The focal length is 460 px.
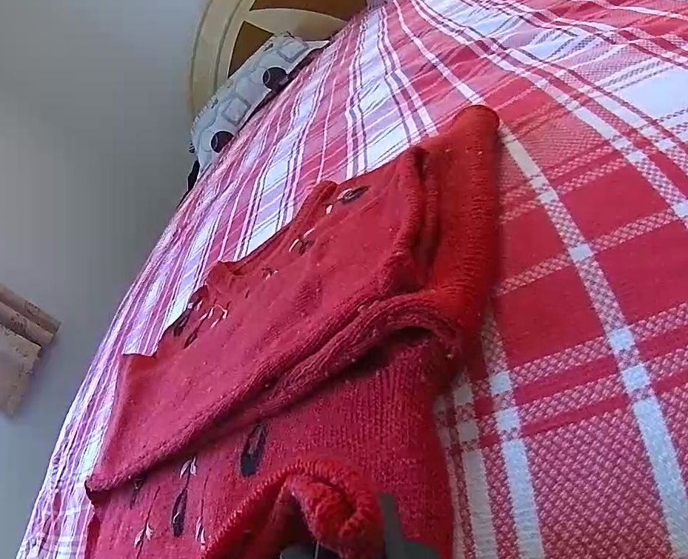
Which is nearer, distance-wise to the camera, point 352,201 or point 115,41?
point 352,201

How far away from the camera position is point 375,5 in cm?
137.0

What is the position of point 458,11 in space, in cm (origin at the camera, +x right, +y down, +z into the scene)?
(16.1, -41.3, 58.4)

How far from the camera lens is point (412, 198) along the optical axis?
192mm

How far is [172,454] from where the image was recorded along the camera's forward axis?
26.3 cm

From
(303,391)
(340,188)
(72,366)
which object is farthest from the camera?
(72,366)

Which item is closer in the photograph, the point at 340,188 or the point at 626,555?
the point at 626,555

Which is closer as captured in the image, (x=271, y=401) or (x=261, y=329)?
(x=271, y=401)

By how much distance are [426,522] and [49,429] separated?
5.716 ft

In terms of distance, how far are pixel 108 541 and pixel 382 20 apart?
1142mm

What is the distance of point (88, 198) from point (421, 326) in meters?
2.22

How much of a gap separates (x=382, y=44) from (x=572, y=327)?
76.5 centimetres

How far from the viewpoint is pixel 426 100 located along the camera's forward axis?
1.280 ft

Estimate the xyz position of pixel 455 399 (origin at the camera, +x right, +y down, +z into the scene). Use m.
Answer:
(0.038, 0.040, 0.147)

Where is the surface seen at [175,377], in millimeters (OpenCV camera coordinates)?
(-135, 74, 341)

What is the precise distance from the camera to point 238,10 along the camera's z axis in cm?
160.5

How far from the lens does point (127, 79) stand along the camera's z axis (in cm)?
180.0

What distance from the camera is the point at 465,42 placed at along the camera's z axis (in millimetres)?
440

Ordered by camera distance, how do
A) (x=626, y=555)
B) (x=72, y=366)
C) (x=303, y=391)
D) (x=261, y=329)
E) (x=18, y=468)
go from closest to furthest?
(x=626, y=555) < (x=303, y=391) < (x=261, y=329) < (x=18, y=468) < (x=72, y=366)

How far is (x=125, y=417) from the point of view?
358mm

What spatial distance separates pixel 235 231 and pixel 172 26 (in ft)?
5.45

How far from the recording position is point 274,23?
163.1 centimetres

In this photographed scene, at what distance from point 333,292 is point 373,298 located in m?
0.05
